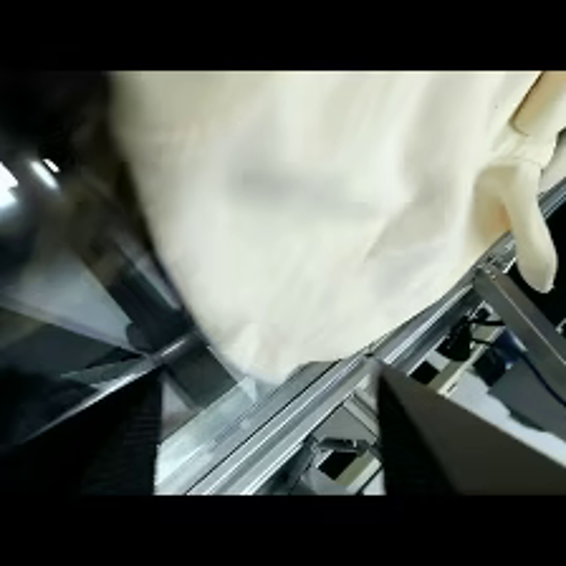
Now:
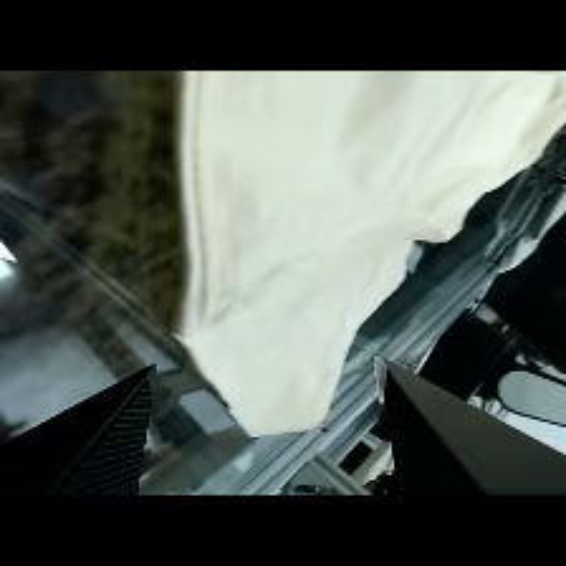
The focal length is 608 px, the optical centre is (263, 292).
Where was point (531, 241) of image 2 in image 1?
out of view
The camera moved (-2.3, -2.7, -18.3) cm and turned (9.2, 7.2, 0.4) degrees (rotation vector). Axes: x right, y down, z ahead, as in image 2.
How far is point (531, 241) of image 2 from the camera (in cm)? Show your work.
Same point in image 1: out of view, so can't triangulate
Depth by eye ≈ 93.7 cm
